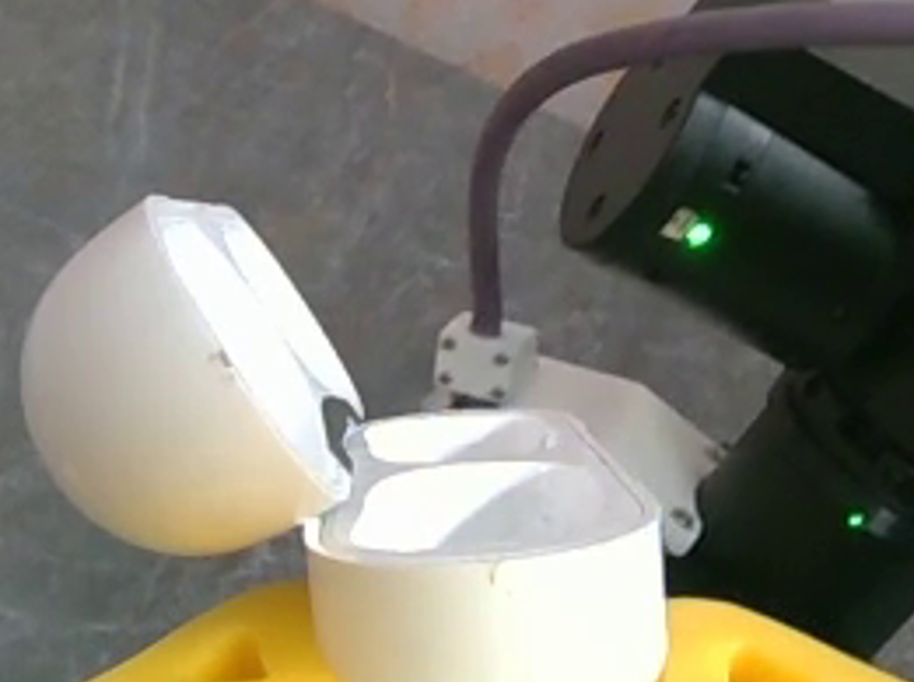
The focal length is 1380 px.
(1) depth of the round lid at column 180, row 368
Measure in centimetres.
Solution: 7.3cm.
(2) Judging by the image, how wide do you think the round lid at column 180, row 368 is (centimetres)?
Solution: Close to 1.9cm.
